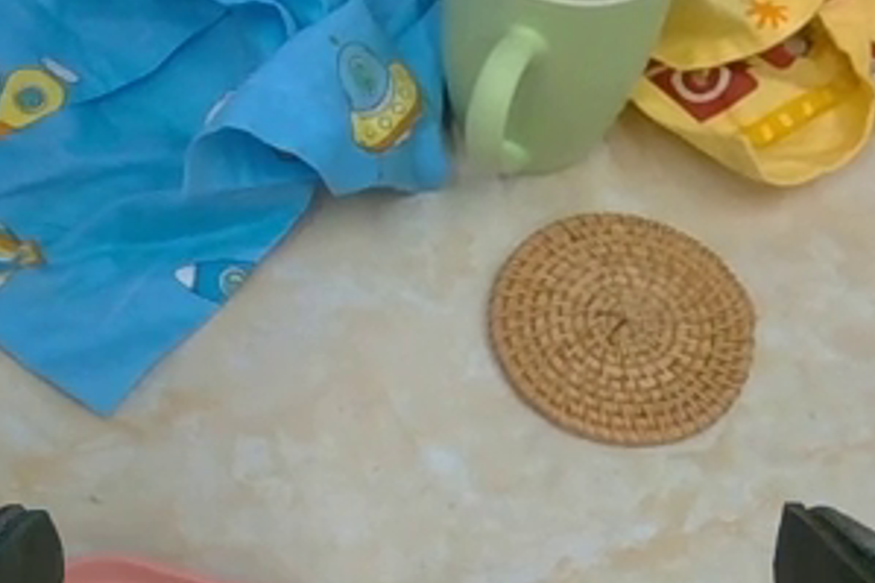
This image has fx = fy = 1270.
**Question:** If both sat the same distance from one lamp, which of the woven coaster located at 621,309 or the blue cloth located at 147,39 would cast the smaller shadow?
a: the woven coaster b: the blue cloth
**Answer:** a

**Question:** Scanned at equal distance, which of the blue cloth located at 147,39 or the woven coaster located at 621,309 would fill fewer pixels of a time-of-flight sensor's image?
a: the blue cloth b: the woven coaster
**Answer:** b

**Question:** If someone accidentally deleted half the image and the part of the yellow cloth located at 800,36 vanished, which half went, right or left?
a: left b: right
**Answer:** b

